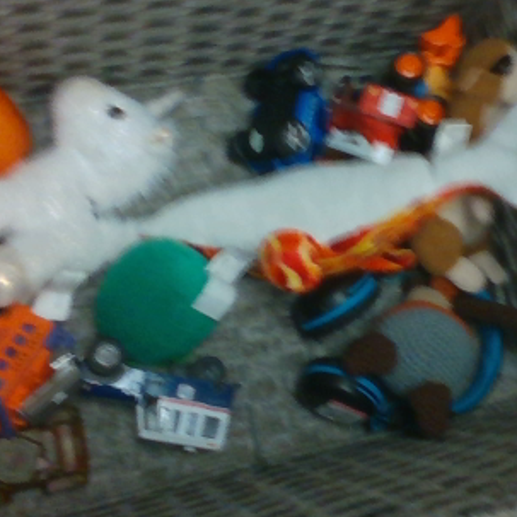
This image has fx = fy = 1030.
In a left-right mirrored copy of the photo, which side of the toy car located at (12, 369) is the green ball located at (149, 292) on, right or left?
left
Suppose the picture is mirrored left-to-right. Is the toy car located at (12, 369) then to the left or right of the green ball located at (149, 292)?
right
